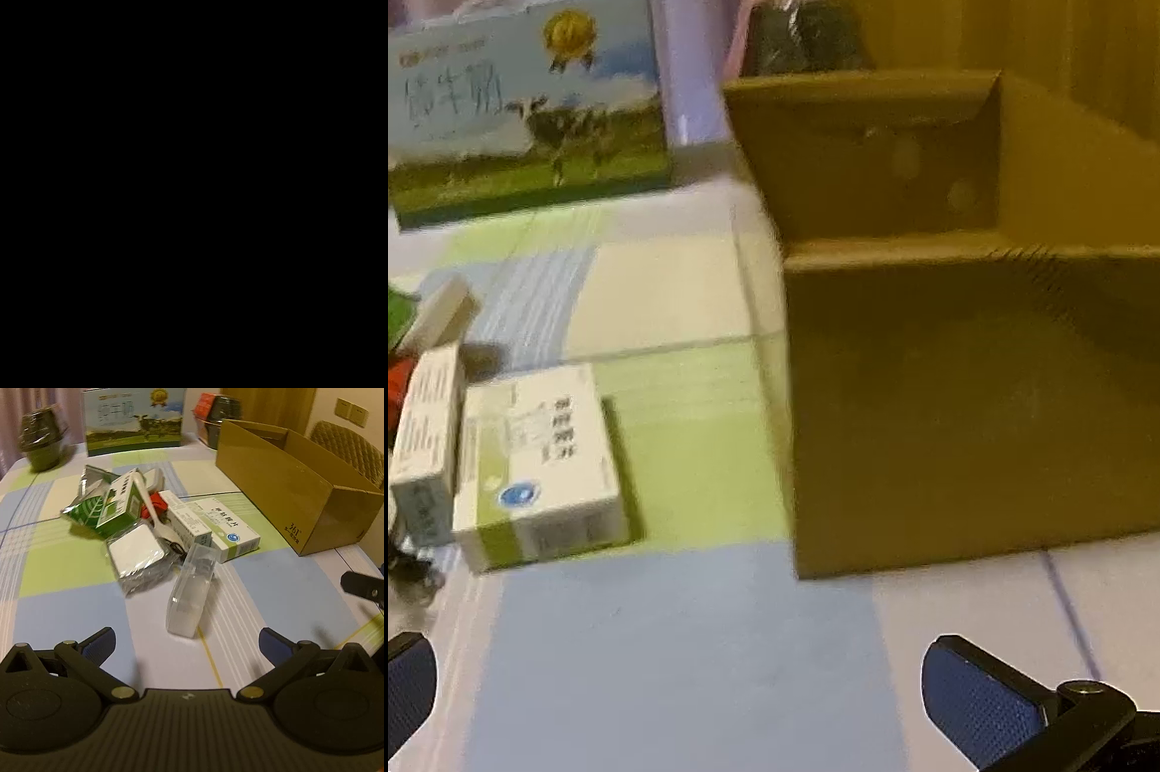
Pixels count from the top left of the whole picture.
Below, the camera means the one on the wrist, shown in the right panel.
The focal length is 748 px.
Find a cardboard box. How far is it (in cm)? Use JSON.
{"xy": [1001, 393], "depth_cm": 22.7}
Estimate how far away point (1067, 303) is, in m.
0.206
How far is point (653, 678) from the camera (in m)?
0.252
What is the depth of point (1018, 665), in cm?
23.3
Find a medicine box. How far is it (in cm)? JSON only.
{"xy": [543, 471], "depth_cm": 31.5}
